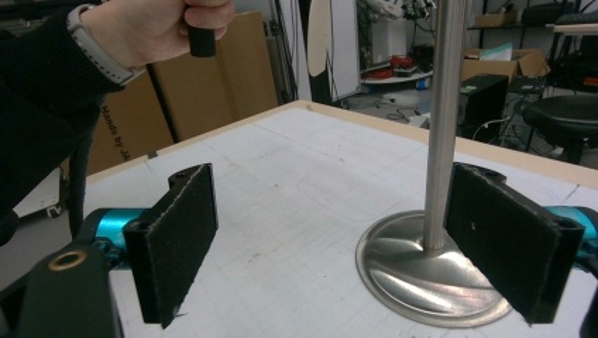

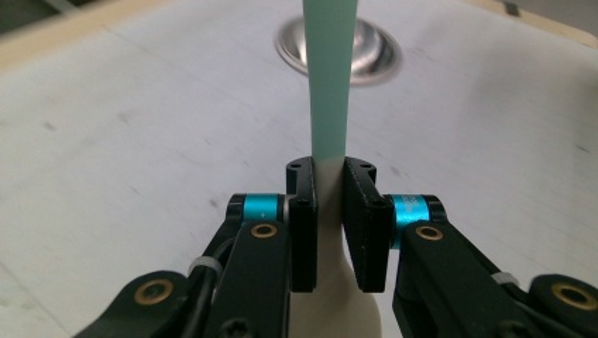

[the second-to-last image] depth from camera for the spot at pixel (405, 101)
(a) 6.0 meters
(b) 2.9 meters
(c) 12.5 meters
b
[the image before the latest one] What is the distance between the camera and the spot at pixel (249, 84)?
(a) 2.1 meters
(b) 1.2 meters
a
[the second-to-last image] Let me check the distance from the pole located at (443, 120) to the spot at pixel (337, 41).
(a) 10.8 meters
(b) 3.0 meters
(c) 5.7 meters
b
